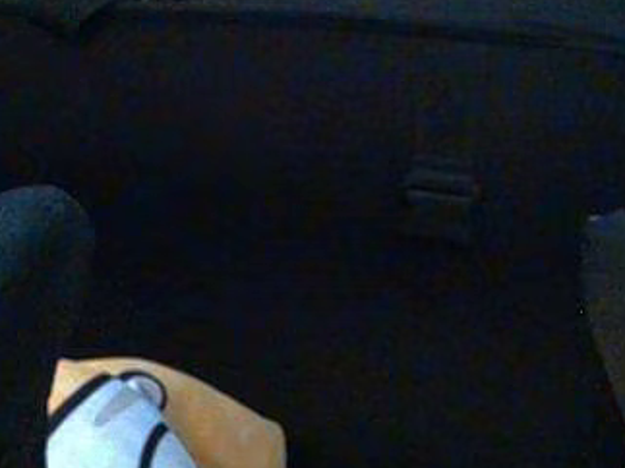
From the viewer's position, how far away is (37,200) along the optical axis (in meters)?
0.091

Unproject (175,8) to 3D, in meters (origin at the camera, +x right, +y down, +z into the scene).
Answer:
(-0.106, -0.174, 0.597)

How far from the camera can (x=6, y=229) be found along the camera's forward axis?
3.21 inches

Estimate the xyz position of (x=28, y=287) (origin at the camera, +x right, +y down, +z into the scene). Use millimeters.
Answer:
(-29, 5, 79)

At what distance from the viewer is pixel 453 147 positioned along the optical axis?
0.610 metres

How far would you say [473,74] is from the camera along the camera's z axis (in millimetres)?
581

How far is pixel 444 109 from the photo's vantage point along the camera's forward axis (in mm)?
595

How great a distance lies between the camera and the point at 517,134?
599 millimetres

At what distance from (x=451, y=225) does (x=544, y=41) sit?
0.158 metres

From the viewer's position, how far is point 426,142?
610mm

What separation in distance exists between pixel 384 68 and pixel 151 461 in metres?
0.355

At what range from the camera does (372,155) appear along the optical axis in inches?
24.50

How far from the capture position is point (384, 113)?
60.3 centimetres

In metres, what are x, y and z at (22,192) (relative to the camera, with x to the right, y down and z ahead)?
(-0.034, -0.005, 0.091)
